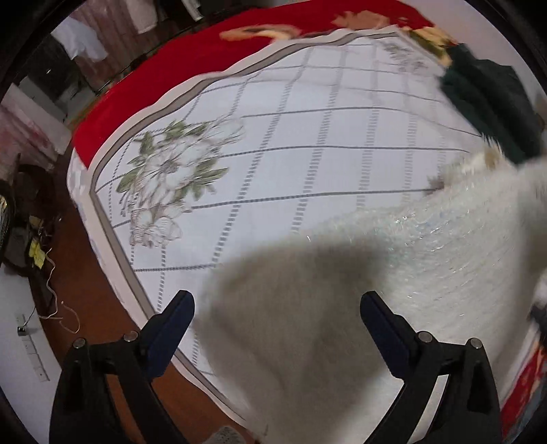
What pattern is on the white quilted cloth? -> It has a grid of stitched lines and a printed bunch of pale flowers with green leaves.
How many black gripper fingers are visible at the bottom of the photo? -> Two black gripper fingers are visible.
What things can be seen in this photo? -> A white quilted cloth with flowers, a plain off-white cloth, some red fabric, a dark green cloth, a brown floor, a white cable and a black gripper are in view.
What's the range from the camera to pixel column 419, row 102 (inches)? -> 9.2 in
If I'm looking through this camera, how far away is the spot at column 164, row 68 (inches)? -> 9.2 in
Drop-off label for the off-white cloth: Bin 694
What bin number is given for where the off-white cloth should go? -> Bin 694
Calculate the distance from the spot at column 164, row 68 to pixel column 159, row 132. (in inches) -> 6.0 in
